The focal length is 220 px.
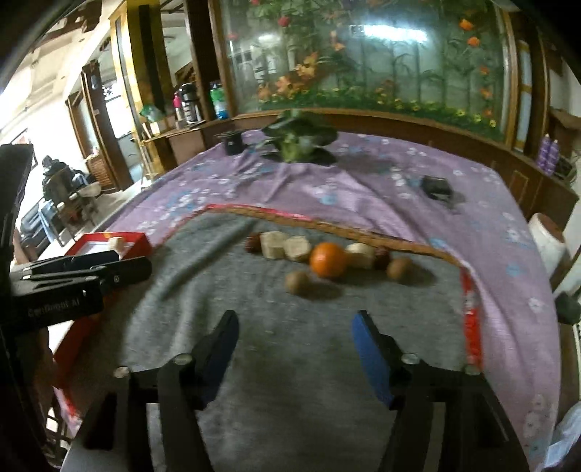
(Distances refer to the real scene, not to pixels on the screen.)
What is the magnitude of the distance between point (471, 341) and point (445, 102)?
132.7 cm

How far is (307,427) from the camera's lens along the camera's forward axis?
0.408ft

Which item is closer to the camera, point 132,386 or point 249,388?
point 132,386

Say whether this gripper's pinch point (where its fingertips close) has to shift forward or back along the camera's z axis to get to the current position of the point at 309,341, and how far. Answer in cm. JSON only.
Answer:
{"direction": "forward", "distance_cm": 4.5}

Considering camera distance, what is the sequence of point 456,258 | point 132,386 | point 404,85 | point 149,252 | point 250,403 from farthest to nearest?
point 404,85
point 149,252
point 456,258
point 250,403
point 132,386

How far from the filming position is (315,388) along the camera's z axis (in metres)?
0.145

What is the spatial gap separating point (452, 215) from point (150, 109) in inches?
88.34

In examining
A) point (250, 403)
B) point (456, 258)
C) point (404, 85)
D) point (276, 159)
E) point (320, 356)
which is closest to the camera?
point (250, 403)

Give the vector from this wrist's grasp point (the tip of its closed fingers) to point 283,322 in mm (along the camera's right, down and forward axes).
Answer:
(-9, 20, 60)

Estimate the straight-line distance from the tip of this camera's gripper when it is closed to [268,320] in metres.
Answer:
0.069

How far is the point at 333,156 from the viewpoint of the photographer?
43.7 cm

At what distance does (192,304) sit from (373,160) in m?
0.436

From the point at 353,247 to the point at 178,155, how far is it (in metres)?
1.870

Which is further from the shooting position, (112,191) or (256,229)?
(112,191)

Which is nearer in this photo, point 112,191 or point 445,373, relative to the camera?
point 445,373

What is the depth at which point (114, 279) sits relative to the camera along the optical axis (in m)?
0.112

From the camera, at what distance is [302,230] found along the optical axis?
266 mm

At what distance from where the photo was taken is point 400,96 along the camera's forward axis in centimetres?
89.1

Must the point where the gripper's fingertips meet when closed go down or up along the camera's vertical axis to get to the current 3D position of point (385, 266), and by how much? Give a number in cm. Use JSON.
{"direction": "up", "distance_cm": 2.8}

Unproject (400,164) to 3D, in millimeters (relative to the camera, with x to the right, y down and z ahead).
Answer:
(230, -201, 411)

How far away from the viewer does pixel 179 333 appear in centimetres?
18.4

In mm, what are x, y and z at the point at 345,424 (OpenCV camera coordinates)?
(37, 116, 122)

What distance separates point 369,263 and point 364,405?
0.131m

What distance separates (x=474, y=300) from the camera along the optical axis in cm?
16.5

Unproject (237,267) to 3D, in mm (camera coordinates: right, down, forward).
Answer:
(-61, 10, 241)

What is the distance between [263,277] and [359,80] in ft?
4.323

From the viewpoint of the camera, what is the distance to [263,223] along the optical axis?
0.931ft
